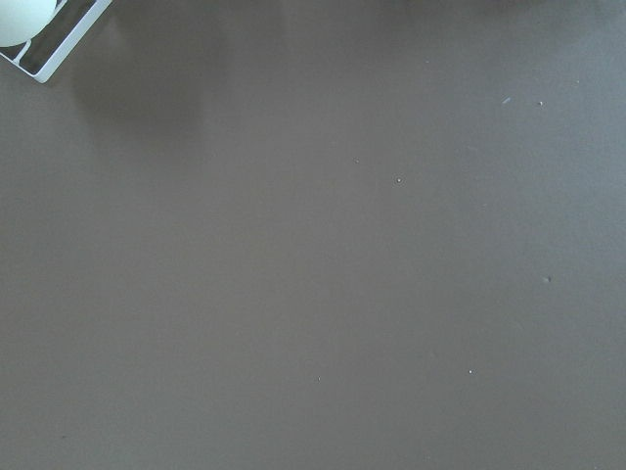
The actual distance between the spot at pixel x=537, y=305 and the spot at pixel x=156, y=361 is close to 33.3 centimetres.
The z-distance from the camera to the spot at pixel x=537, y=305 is 39.7 centimetres.
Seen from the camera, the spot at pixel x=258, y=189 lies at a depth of 40.2 centimetres.
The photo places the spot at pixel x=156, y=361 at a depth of 38.7 centimetres.
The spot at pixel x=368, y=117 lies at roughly 40.8 centimetres from the camera.
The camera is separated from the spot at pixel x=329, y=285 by 39.6 centimetres.
